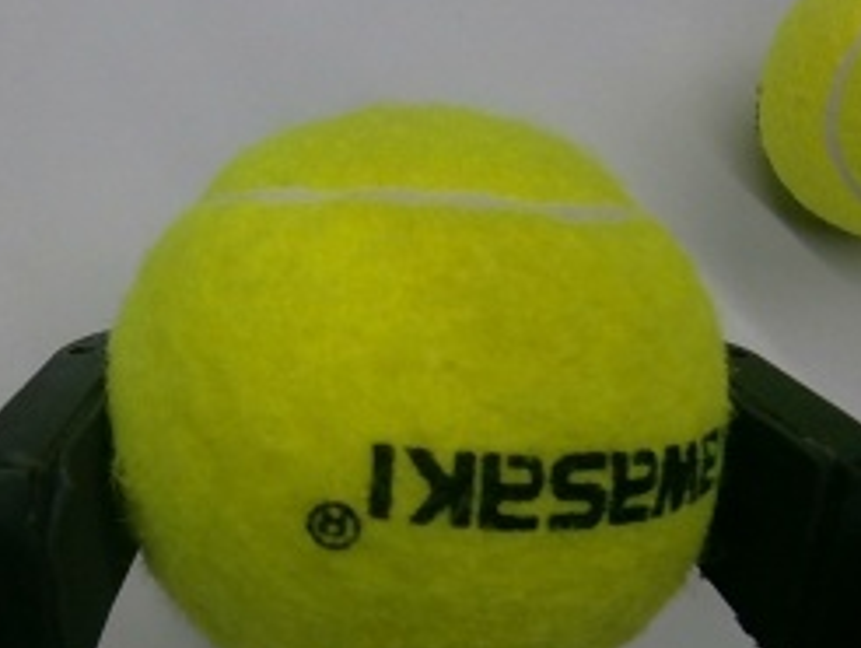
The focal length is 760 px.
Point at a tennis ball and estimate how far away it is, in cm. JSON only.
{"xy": [421, 376], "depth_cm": 6.0}
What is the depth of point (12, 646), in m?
0.068
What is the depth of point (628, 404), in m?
0.063
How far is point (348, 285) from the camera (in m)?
0.063
